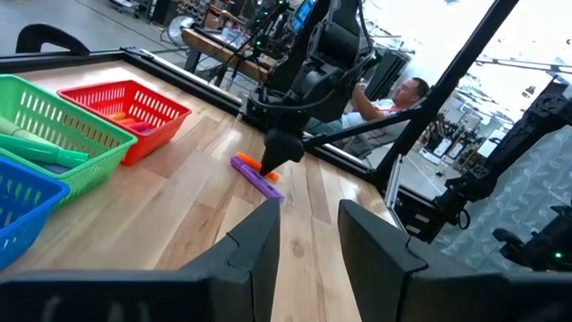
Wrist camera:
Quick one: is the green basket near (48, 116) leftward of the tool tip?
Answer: yes
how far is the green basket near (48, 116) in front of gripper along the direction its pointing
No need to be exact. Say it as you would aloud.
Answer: twenty-two centimetres
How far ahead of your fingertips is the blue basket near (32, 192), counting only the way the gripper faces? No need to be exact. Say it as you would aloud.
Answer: ten centimetres
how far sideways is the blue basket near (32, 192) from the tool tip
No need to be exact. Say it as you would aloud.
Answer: left by twenty-one centimetres
